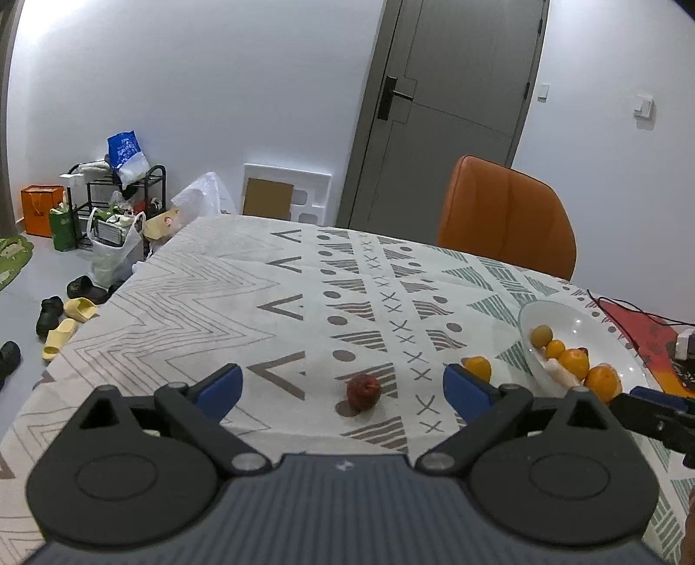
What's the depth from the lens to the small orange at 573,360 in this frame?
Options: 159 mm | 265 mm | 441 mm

265 mm

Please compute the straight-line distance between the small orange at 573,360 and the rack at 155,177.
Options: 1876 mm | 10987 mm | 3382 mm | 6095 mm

1876 mm

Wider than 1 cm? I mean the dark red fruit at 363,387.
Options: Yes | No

Yes

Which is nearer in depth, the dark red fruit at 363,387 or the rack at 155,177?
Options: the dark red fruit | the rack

the dark red fruit

